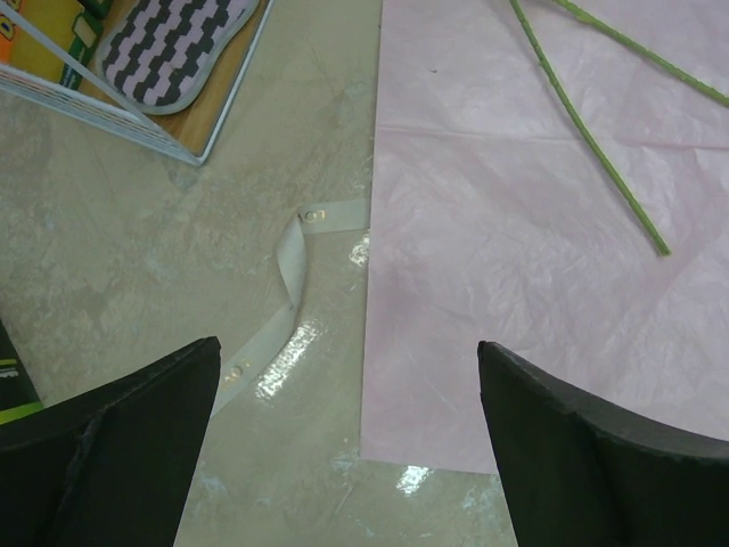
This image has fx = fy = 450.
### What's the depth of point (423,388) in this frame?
35.1 cm.

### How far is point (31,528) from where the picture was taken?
Maybe 6.6 cm.

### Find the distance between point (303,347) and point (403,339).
Just about 8.1 cm.

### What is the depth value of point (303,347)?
About 35.9 cm.

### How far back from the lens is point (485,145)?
Estimated at 36.4 cm.

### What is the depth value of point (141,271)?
It's 36.7 cm away.

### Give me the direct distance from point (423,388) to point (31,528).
approx 30.4 cm

